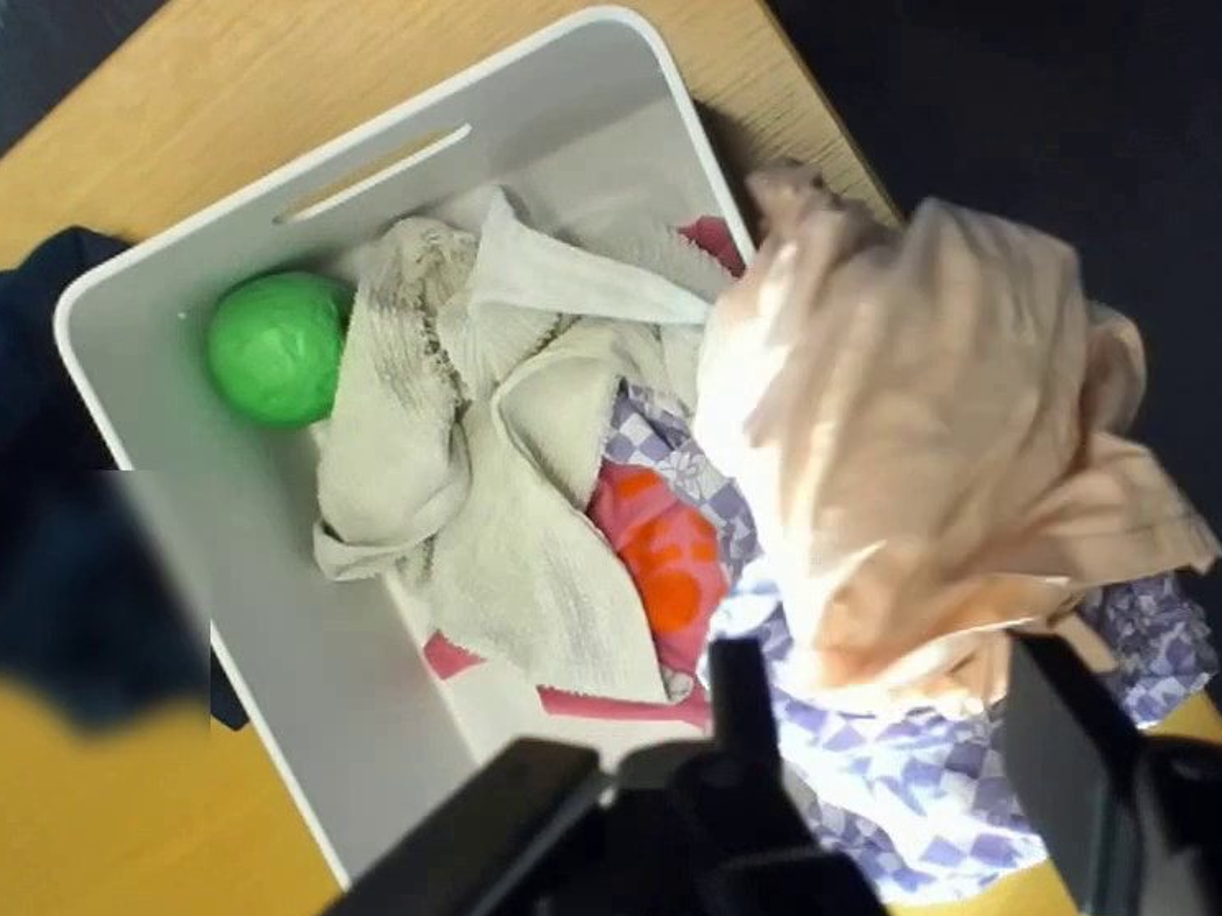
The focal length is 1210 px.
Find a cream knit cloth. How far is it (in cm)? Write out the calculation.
Pixel: (461, 438)
Edge pixels: (477, 653), (540, 233)
Span in pixels = √((540 - 477)² + (653 - 233)²) = 425 px
Real span ≈ 21.0 cm
Depth = focal length × real span / span in pixels = 1210 × 21.0 / 425 = 59.8 cm
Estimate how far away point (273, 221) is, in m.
0.525
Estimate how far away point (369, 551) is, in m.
0.614
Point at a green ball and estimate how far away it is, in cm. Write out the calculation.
Pixel: (277, 326)
Edge pixels: (260, 422), (287, 273)
Span in pixels = √((287 - 260)² + (422 - 273)²) = 151 px
Real span ≈ 7.4 cm
Depth = focal length × real span / span in pixels = 1210 × 7.4 / 151 = 59.3 cm
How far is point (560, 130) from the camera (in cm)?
58.4
